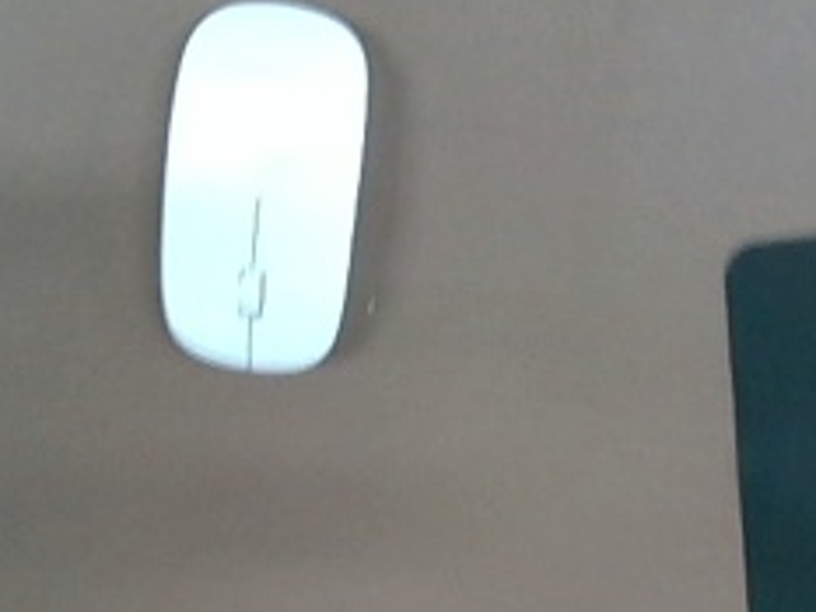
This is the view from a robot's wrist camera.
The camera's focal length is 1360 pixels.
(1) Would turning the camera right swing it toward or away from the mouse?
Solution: Away from.
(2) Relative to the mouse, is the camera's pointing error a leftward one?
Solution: No.
